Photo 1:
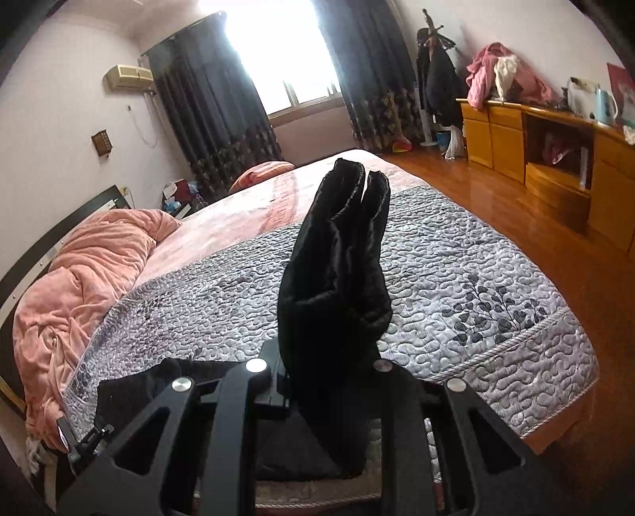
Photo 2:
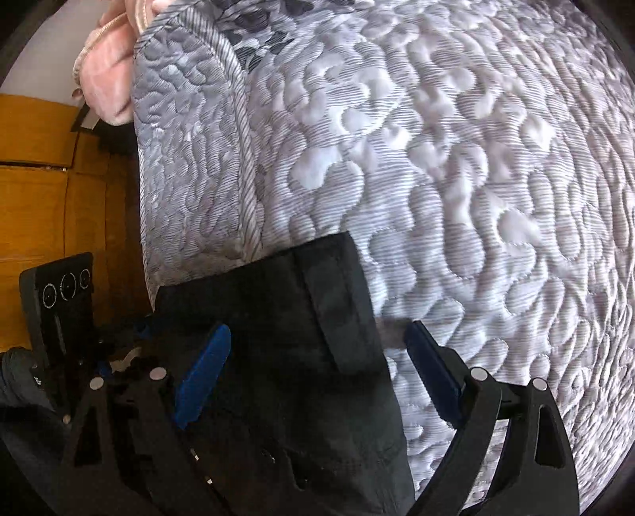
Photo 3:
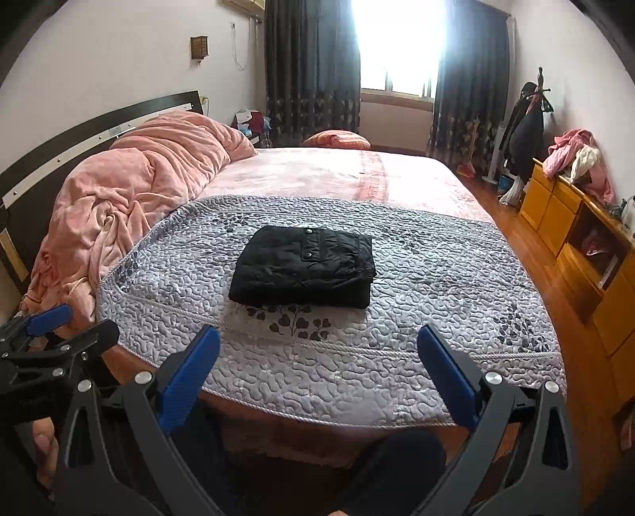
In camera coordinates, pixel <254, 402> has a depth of 0.38 m.
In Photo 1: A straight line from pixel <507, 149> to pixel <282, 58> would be 3.04 m long.
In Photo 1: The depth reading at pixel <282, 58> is 2.53 m.
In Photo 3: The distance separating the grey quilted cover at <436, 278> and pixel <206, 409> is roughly 0.66 m.
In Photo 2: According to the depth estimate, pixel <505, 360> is 0.10 m from the camera.
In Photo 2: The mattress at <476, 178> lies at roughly 0.10 m from the camera.
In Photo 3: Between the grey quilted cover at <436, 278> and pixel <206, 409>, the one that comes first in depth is pixel <206, 409>.
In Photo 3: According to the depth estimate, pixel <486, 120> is 2.57 m from the camera.
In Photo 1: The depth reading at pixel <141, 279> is 1.04 m.
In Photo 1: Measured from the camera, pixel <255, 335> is 0.50 m away.
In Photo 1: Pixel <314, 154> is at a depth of 3.32 m.
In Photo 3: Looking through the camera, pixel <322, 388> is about 0.40 m away.
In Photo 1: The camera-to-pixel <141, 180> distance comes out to 2.08 m.
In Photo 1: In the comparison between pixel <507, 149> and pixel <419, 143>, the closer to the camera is pixel <507, 149>.
